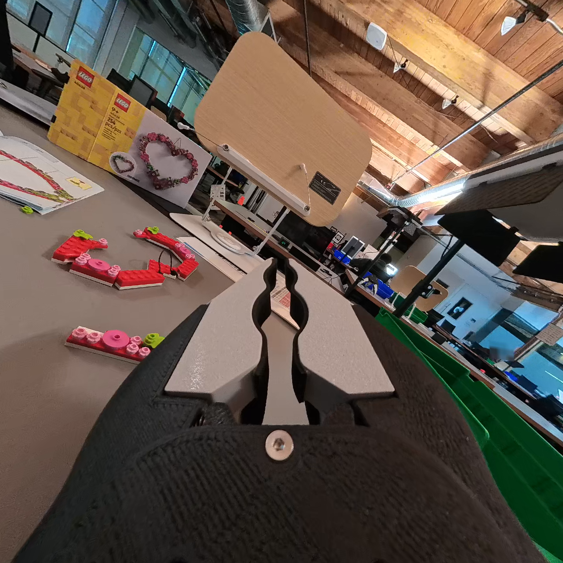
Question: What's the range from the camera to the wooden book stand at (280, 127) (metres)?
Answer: ~0.470 metres

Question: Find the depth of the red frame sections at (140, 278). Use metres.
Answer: ~0.232 metres

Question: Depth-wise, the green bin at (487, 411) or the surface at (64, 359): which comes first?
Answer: the surface at (64, 359)

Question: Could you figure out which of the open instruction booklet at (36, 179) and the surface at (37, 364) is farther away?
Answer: the open instruction booklet at (36, 179)

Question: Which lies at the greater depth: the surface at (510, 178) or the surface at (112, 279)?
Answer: the surface at (510, 178)

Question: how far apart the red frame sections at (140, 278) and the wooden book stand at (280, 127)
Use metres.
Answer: ~0.408 metres

